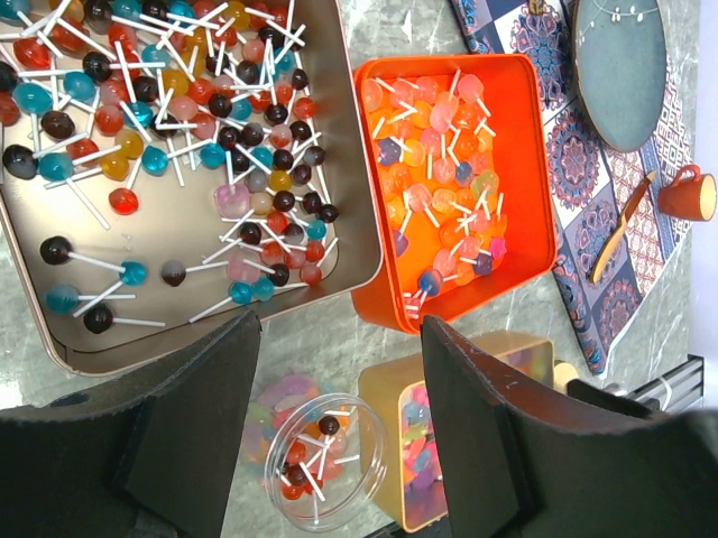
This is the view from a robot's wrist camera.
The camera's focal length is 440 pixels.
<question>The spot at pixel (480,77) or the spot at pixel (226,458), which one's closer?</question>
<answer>spot at pixel (226,458)</answer>
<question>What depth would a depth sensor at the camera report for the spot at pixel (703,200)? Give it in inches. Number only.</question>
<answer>22.8</answer>
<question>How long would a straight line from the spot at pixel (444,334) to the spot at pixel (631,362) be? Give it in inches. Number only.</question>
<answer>24.5</answer>
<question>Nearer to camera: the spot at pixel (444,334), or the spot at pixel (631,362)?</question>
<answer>spot at pixel (444,334)</answer>
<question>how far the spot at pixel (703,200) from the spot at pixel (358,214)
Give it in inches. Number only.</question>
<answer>21.5</answer>
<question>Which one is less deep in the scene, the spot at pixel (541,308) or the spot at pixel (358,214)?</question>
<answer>spot at pixel (358,214)</answer>
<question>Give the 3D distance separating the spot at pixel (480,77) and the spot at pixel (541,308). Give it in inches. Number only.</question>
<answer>9.9</answer>
